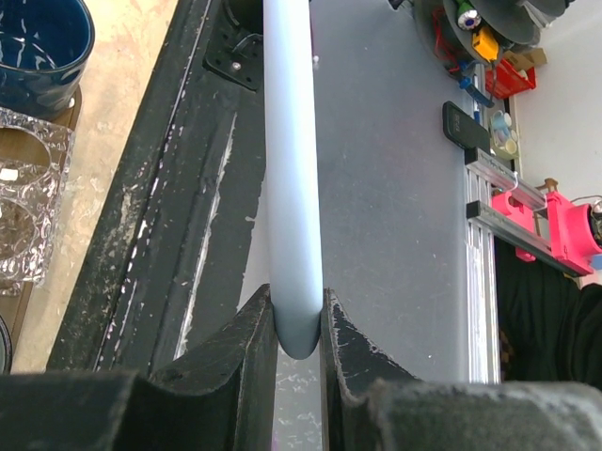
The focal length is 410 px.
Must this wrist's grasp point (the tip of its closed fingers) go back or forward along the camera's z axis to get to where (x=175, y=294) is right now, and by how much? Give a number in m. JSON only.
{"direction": "forward", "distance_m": 0.235}

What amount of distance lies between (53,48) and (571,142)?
8.845 ft

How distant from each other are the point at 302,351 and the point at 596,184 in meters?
2.589

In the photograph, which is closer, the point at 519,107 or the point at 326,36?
the point at 326,36

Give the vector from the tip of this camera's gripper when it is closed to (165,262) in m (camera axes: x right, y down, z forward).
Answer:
(-0.128, 0.010, 0.239)

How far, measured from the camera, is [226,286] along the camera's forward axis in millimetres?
412

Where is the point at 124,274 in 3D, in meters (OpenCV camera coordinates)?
(-0.157, 0.044, 0.369)

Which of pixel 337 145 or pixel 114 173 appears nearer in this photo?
pixel 114 173

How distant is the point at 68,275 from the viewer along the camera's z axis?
0.343m

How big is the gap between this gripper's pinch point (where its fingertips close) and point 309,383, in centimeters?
32.7

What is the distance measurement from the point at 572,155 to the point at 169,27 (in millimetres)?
2518

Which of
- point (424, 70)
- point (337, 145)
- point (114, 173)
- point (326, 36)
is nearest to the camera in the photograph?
point (114, 173)

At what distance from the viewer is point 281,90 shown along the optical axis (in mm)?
118

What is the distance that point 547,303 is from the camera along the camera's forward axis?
891mm

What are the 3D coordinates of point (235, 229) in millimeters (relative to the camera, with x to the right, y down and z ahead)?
(-69, 4, 435)

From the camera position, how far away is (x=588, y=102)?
2.288 m

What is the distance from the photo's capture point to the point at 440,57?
77.2 cm

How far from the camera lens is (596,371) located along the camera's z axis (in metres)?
0.789

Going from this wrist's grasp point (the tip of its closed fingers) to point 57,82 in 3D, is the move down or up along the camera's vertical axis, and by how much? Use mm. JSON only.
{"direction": "up", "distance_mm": 121}

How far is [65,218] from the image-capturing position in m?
0.352

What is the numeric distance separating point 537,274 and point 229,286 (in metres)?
0.781

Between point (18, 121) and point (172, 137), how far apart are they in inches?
7.07

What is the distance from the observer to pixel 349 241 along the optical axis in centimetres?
52.6

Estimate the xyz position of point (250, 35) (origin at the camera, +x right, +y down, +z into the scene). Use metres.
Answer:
(-0.061, -0.234, 0.502)

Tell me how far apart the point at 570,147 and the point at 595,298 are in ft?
5.941

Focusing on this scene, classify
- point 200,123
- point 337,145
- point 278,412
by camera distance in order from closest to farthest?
point 278,412
point 200,123
point 337,145
